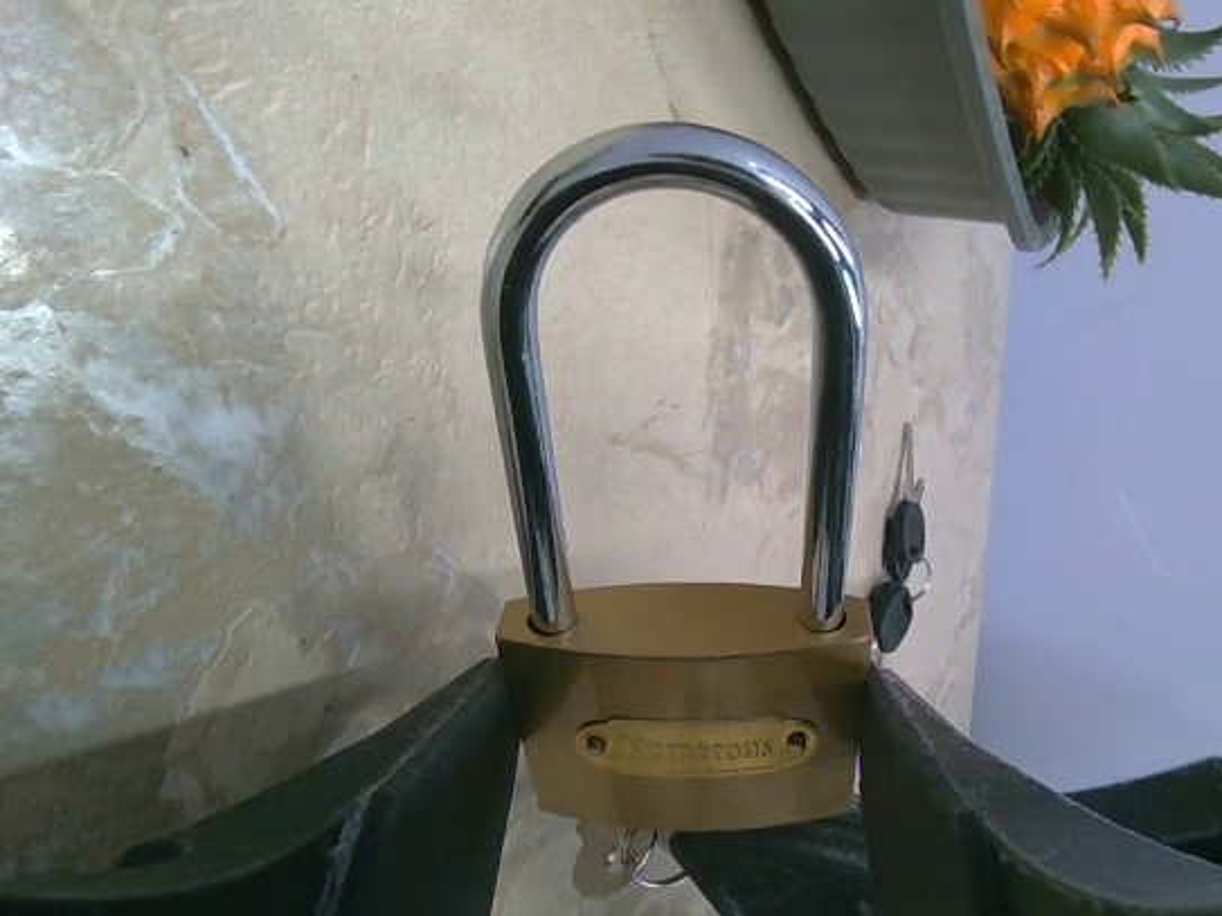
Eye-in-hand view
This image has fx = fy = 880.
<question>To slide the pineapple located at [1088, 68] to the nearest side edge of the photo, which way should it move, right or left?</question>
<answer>right</answer>
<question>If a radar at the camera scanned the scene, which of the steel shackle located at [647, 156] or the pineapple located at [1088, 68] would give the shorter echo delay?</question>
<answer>the steel shackle</answer>
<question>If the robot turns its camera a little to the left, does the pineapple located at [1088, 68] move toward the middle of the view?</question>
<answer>no</answer>
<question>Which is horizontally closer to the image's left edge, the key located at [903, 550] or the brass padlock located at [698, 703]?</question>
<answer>the brass padlock</answer>
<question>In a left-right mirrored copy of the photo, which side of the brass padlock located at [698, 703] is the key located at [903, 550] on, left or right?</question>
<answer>left</answer>
